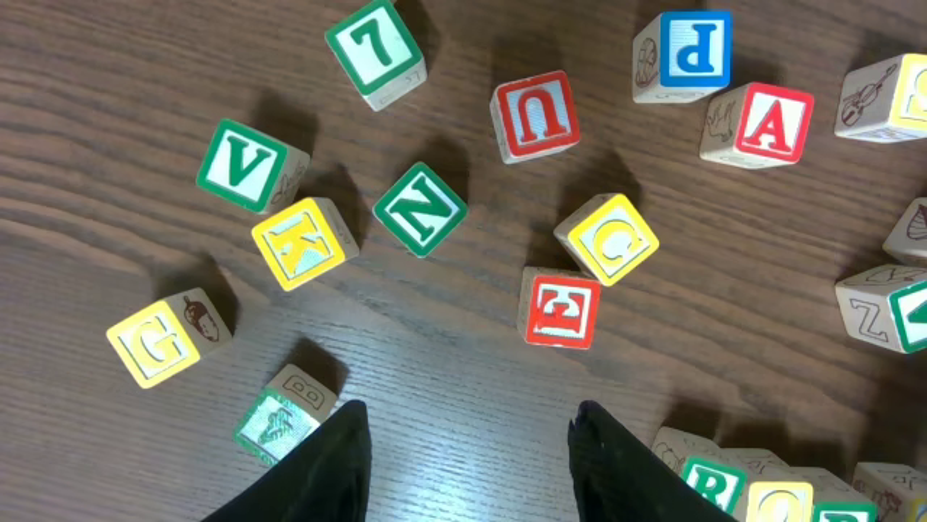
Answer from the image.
(1) Tell me the end-effector-frame translation to the green-framed cube at (x=420, y=209). I need it in metres. Number only. Count right and down and forward as positive.
Solution: [-0.018, -0.006, +0.113]
(2) I need to line up with the wooden block at (x=758, y=121). How far sideways (metres)? Number only. Positive means right.
Solution: +0.121
(3) Ignoring left-right and up-down, how far ahead of the fingers along the gripper's axis is the wooden block at (x=758, y=121) (metres)? Number only.
Solution: 0.129
(4) What's the spacing between the jaw tips and the red-edged block at (x=532, y=109) (metres)? Number only.
Solution: 0.138
(5) Does the robot need to move its hand up or down, as its camera sees things, to point at the wooden block at (x=758, y=121)?
Solution: up
